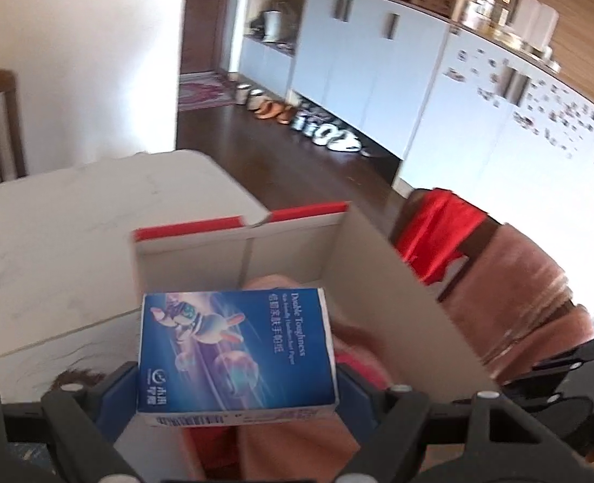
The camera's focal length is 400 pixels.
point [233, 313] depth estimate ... 14.1 cm
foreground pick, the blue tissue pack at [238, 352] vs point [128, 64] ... The blue tissue pack at [238, 352]
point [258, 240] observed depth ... 35.2 cm
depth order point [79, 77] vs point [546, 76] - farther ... Point [546, 76]
